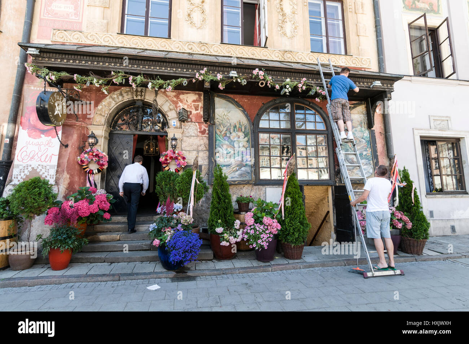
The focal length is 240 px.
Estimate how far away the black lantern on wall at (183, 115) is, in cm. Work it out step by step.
Endpoints: (183, 107), (183, 122)
Physical size ~ 39.6 cm
Size in the image = 122 - 107 = 15 px
Depth = focal length * physical size / size in the image = 240 * 39.6 / 15 = 633.6 cm
